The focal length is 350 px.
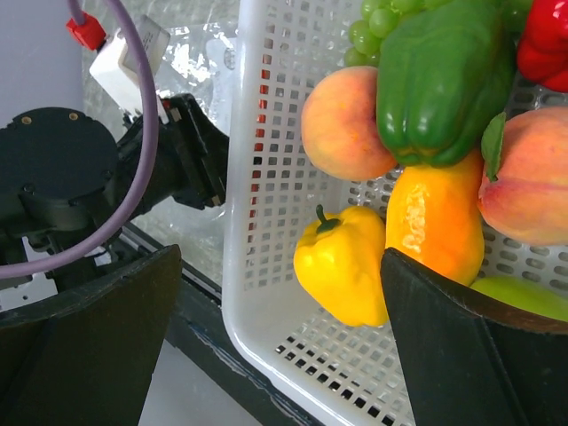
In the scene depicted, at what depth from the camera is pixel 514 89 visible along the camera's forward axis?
22.3 cm

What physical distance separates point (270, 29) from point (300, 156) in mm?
96

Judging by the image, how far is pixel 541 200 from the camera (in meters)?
0.17

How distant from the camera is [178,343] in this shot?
0.54m

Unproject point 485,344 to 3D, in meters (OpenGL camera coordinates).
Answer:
(0.039, -0.026, -0.068)

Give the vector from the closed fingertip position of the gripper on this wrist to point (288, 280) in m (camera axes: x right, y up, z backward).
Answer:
(0.004, -0.044, -0.165)

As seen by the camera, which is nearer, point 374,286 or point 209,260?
point 374,286

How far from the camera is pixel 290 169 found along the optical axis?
28.4cm

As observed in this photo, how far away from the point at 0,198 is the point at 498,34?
266 mm

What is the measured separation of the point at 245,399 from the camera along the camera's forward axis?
0.45 m

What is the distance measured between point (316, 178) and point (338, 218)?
43 millimetres

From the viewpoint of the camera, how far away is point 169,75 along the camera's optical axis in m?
0.48

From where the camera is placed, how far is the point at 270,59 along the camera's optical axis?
0.25m

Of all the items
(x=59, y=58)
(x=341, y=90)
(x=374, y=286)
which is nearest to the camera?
(x=341, y=90)

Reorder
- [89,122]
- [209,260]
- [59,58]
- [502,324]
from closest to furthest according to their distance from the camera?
[502,324] < [89,122] < [209,260] < [59,58]

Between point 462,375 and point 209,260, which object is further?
point 209,260

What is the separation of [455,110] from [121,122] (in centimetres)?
55.8

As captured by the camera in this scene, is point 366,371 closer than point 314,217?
Yes

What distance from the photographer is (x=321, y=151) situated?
0.24 metres

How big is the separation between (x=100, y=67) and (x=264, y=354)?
0.25 m

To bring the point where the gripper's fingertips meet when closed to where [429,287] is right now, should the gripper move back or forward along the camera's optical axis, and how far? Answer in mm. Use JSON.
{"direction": "back", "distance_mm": 52}

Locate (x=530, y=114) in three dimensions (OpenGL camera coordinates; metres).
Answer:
(0.124, 0.050, -0.178)

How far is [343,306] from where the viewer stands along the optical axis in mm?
263

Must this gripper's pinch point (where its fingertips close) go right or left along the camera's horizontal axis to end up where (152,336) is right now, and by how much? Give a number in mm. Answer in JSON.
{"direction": "left", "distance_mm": 43}

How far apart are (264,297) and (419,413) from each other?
0.20m

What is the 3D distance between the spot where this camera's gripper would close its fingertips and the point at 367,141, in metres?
0.11

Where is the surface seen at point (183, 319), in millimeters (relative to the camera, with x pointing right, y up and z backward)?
(-163, -163, -526)
